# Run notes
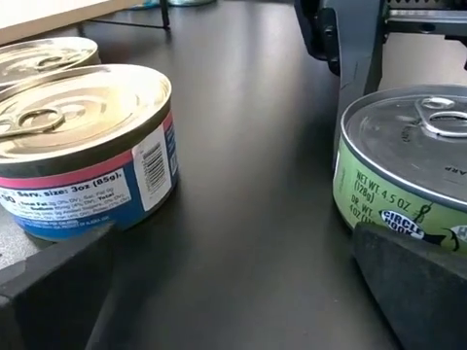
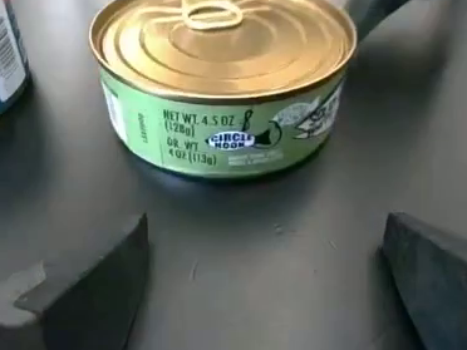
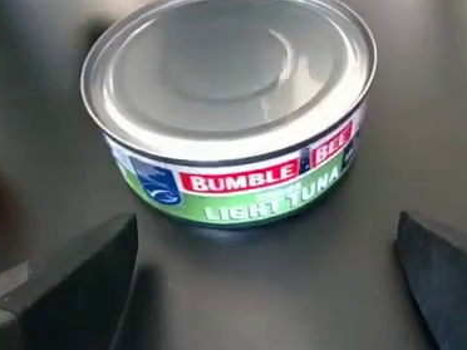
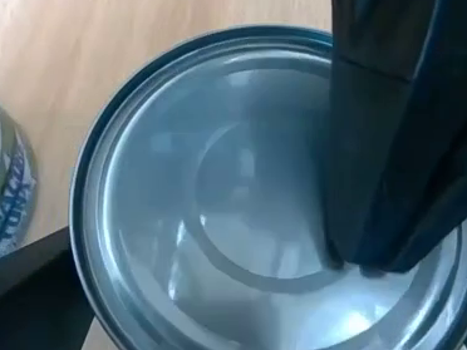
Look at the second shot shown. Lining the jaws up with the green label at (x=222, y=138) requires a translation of 0.5 inches left and 0.8 inches up.
